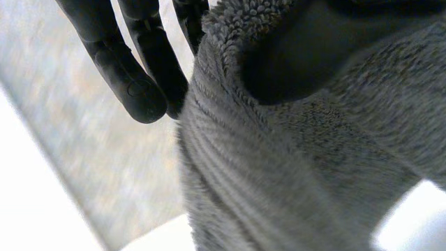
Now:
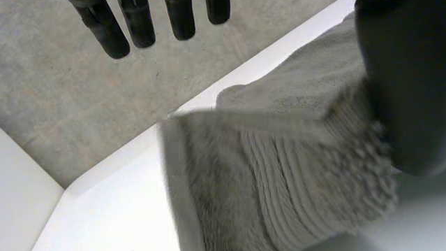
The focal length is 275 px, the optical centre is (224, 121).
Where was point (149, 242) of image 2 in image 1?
out of view
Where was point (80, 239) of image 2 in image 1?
out of view
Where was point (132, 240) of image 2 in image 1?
out of view
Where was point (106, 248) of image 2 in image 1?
out of view
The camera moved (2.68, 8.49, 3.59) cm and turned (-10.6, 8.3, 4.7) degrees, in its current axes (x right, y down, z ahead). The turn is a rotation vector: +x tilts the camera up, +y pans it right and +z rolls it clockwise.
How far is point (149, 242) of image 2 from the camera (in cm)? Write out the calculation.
In image 1: out of view, so can't triangulate
Depth ≈ 28.3 cm
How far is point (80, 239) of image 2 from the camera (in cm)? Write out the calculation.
In image 1: out of view, so can't triangulate
Depth ≈ 38.2 cm
